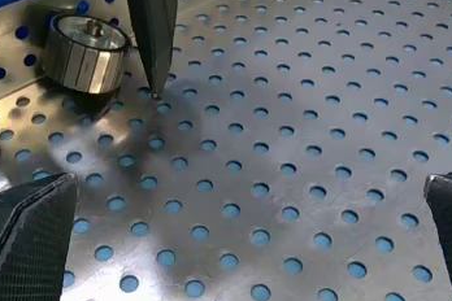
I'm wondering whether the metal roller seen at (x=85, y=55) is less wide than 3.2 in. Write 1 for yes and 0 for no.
1
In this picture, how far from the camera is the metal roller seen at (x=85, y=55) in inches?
8.3
